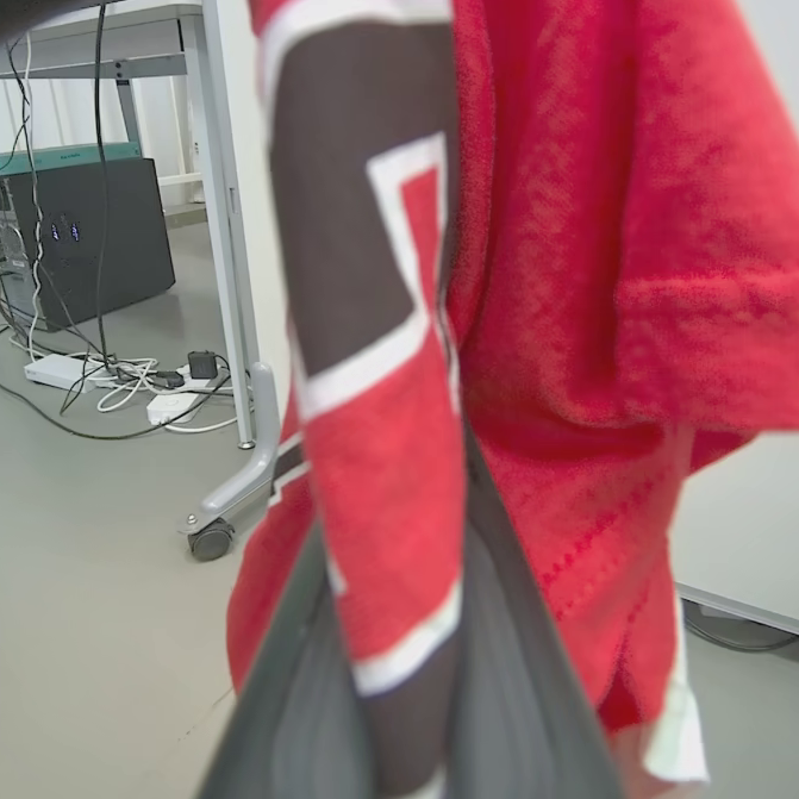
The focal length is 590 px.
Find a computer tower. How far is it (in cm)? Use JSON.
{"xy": [133, 274], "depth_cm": 201.9}
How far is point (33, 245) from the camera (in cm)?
159.2
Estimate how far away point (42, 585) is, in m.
0.817
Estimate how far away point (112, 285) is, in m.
1.948
